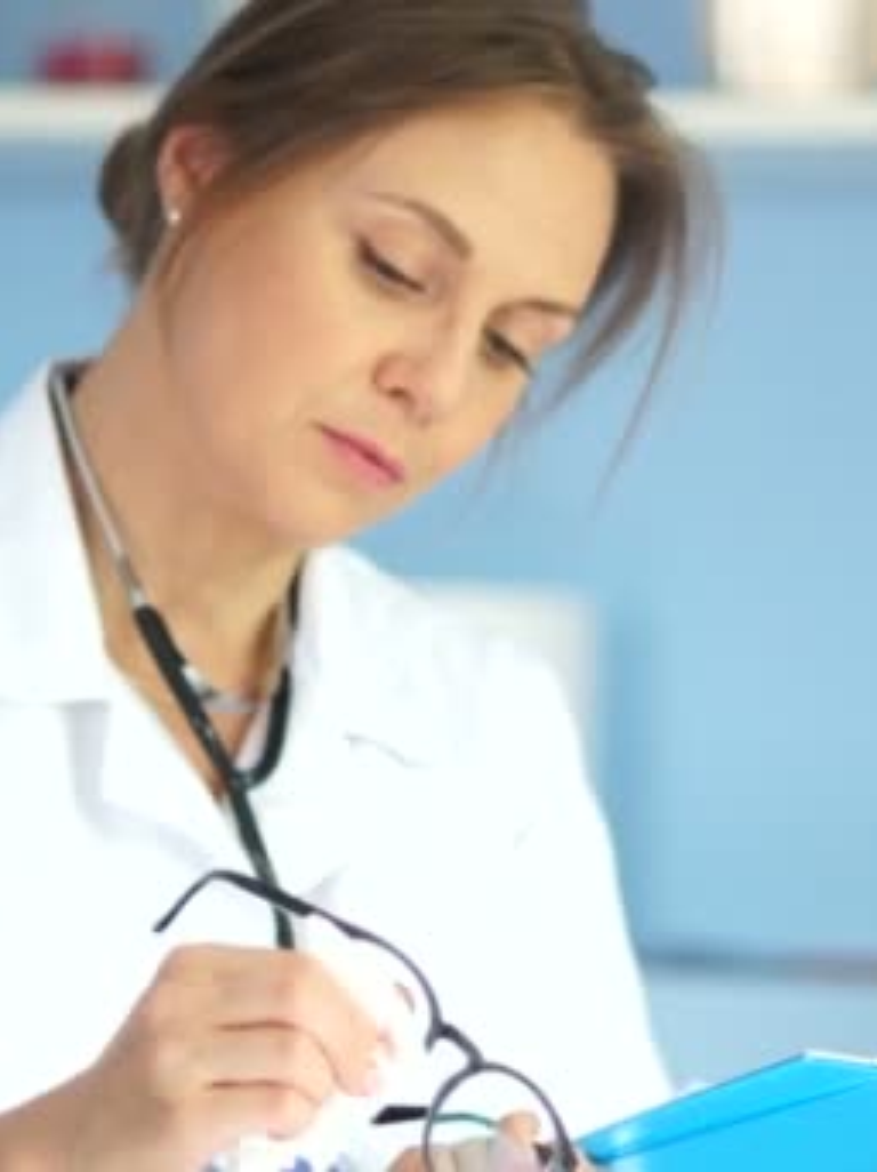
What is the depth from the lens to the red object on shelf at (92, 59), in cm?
280.7
